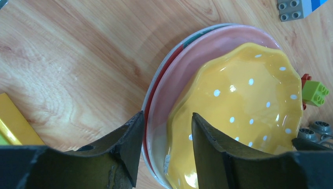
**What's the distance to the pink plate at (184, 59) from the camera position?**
~144 mm

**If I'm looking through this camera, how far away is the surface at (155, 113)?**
~143 mm

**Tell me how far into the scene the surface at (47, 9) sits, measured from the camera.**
~142 mm

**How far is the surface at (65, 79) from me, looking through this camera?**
~158 mm

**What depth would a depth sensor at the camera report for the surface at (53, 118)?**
~161 mm

